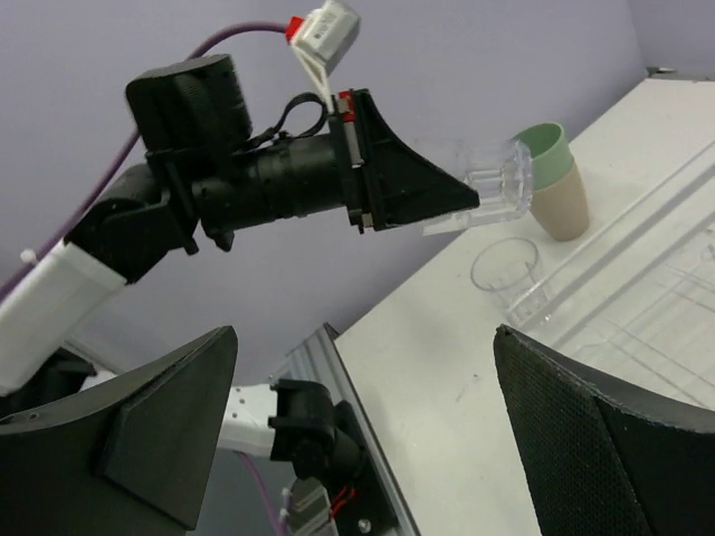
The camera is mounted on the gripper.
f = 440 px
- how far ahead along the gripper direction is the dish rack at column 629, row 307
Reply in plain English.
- The along-axis distance from the fingertips to the dish rack at column 629, row 307 works out to 7.9 inches.
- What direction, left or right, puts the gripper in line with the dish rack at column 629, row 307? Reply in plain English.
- To grasp the dish rack at column 629, row 307, the jaws have to slide right.
